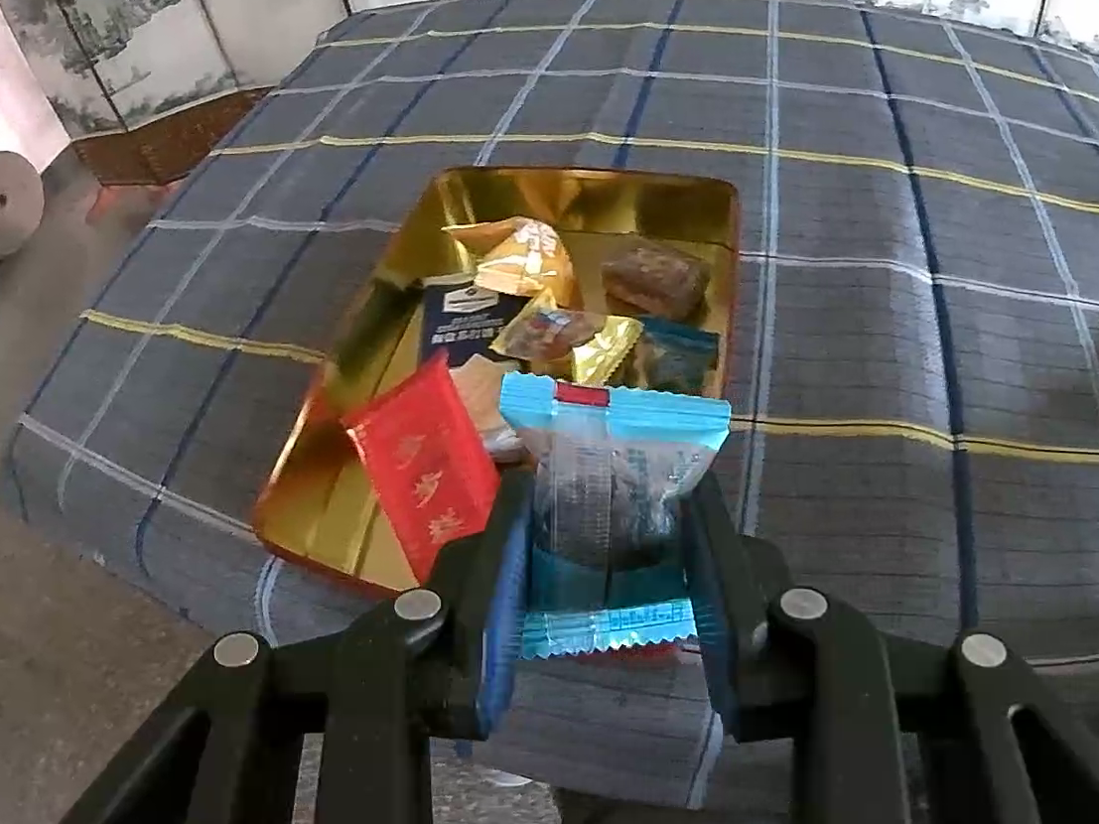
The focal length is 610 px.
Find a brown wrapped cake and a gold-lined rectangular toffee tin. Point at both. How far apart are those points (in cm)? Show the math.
Brown wrapped cake: at (654, 278), depth ≈ 30.5 cm
Gold-lined rectangular toffee tin: at (374, 345), depth ≈ 30.3 cm
Gap in the image plane ≈ 14.9 cm
Depth gap = 30.5 − 30.3 = 0.2 cm
Distance = √(gap in the image plane² + depth gap²) = √(14.9² + 0.2²) = 14.9 cm
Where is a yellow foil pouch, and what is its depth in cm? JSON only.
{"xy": [525, 256], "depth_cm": 29.8}
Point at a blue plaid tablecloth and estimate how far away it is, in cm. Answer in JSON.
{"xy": [910, 296], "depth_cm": 31.4}
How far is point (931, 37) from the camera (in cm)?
53.3
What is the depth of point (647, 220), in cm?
34.5
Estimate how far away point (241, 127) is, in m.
0.536
